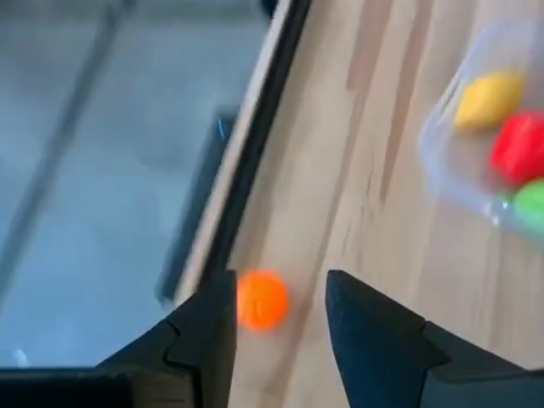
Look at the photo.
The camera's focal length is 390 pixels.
Your fingertips get to the red fruit @ (534, 152) if you move the hand 0.218m to the right, 0.001m up and 0.221m forward.
Viewed through the wrist-mounted camera, the orange ball @ (262, 293) is displaced vertically from the gripper's boresight by 0.137m down.
Measured sideways from the fingers, the position of the orange ball @ (262, 293) is 0.002m to the left.
